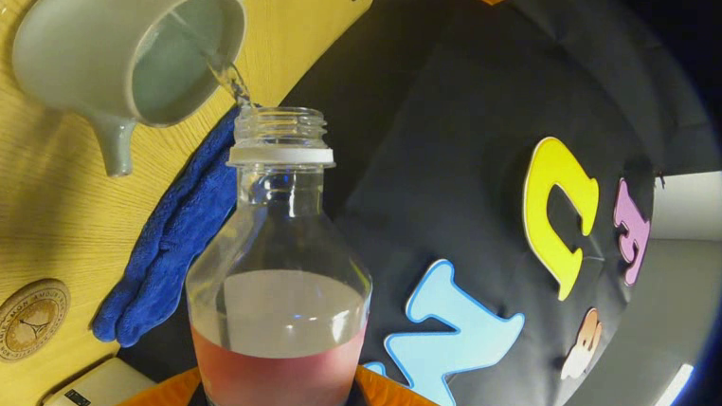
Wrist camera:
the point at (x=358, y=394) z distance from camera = 10.6 centimeters
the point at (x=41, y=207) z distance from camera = 11.2 centimeters
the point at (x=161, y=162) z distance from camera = 24.3 centimeters
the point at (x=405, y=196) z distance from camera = 48.1 centimeters
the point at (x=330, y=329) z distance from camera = 8.1 centimeters
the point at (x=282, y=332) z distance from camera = 7.4 centimeters
